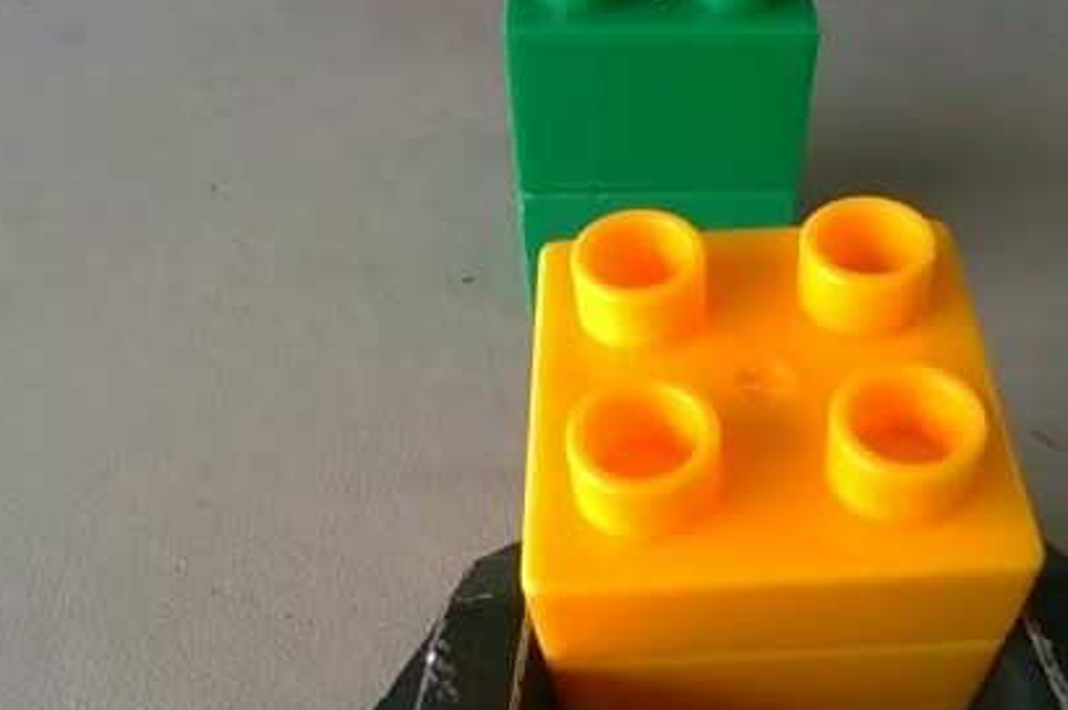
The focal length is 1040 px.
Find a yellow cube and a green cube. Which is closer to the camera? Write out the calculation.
Yellow cube: at (766, 494), depth ≈ 7.0 cm
Green cube: at (661, 50), depth ≈ 10.2 cm
Depths: 7.0 < 10.2
Closer to the camera: yellow cube
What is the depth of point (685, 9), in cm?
10.3
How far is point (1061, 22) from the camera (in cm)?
17.1
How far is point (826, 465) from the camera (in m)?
0.071
